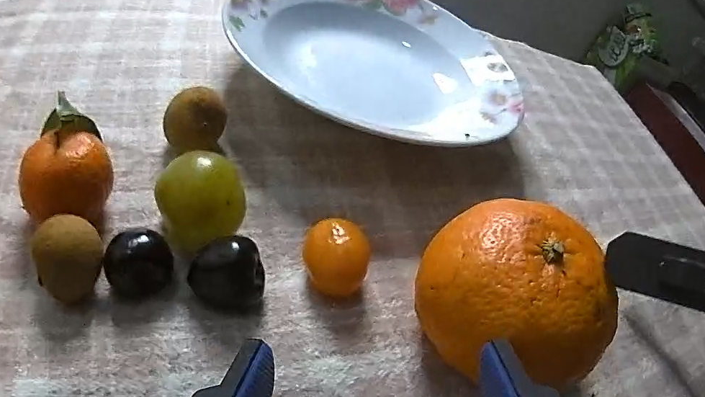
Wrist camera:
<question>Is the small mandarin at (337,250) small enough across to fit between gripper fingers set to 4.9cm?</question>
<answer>Yes</answer>
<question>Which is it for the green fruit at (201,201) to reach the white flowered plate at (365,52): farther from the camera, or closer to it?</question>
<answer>farther</answer>
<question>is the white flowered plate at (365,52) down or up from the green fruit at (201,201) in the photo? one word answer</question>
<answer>up</answer>
